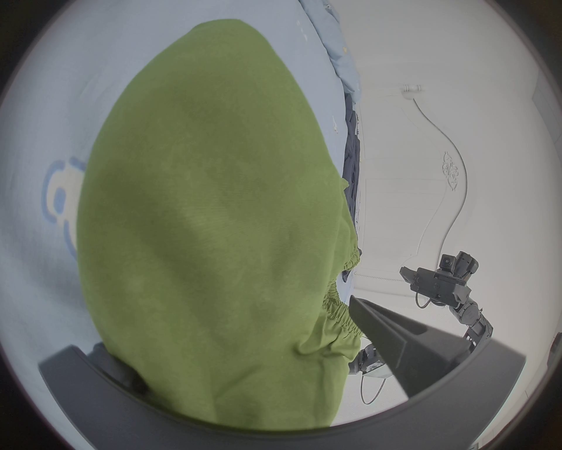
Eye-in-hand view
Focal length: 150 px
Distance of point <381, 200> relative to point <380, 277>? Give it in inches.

16.0 inches

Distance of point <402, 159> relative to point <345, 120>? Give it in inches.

20.1 inches

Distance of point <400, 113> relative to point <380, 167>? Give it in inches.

17.6 inches

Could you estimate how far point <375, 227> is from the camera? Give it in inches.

28.5 inches

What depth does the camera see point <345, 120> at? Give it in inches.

17.5 inches

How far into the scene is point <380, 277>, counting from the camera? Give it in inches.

26.4 inches

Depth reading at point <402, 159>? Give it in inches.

26.4 inches

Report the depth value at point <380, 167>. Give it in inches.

29.0 inches

